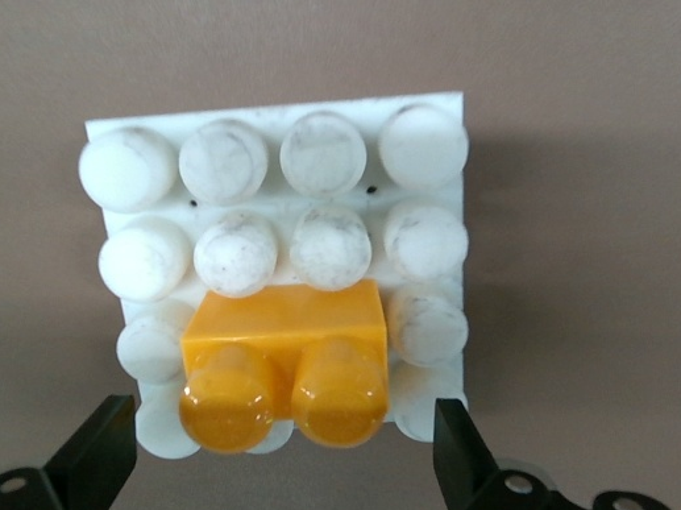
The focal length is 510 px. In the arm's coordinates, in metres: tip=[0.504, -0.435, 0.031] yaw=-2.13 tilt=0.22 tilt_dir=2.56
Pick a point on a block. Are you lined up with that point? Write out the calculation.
Block: pixel (285, 360)
Going straight down, the gripper lands at: (286, 409)
Gap right in the image: about 0.000 m
Gap up in the image: about 0.021 m
Image right, in the arm's axes = (cos(yaw), sin(yaw)) = (cos(-2.13), sin(-2.13)) = (-0.531, -0.848)
Image up, in the arm's axes = (-sin(yaw), cos(yaw)) = (0.848, -0.531)
Move = gap right * image right + gap up * image up = 0.000 * (-0.531, -0.848) + 0.021 * (0.848, -0.531) = (0.018, -0.011) m
Target = tip + move = (0.504, -0.435) + (0.018, -0.011) = (0.522, -0.446) m
Distance to move = sqrt(0.018^2 + (-0.011)^2) = 0.021 m
Lined up (within 0.02 m)? 0.021 >= 0.02, so no
